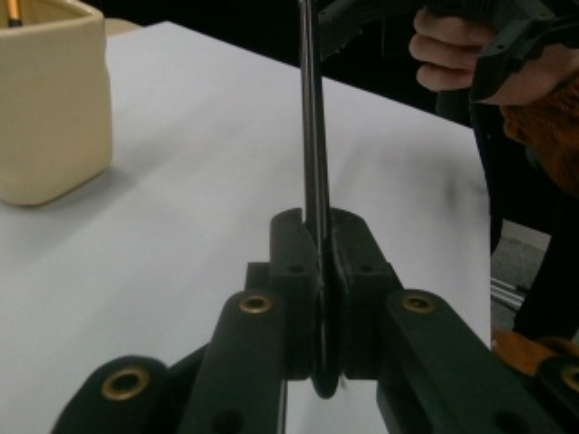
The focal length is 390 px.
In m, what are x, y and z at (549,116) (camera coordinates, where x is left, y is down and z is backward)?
(-0.212, -0.082, -0.325)

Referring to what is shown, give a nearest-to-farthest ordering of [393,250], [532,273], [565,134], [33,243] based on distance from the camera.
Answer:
[33,243] → [393,250] → [565,134] → [532,273]

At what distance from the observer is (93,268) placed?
0.724ft

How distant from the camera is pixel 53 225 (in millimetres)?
238

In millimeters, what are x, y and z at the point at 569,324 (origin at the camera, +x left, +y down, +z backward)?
(-320, 124, -457)

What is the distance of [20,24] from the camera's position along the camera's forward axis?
0.236 m

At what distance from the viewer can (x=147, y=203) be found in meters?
0.273

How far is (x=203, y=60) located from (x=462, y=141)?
1.132 feet

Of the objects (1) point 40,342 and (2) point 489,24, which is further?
(2) point 489,24

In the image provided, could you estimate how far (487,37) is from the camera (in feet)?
0.830

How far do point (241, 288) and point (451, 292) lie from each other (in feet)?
0.486

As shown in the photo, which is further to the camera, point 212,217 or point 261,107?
point 261,107

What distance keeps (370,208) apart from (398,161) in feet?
0.341

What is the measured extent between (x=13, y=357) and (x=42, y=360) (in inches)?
0.50

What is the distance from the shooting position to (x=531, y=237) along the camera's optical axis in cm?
158.7

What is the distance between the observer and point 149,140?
1.100 feet

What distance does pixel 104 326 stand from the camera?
0.642ft
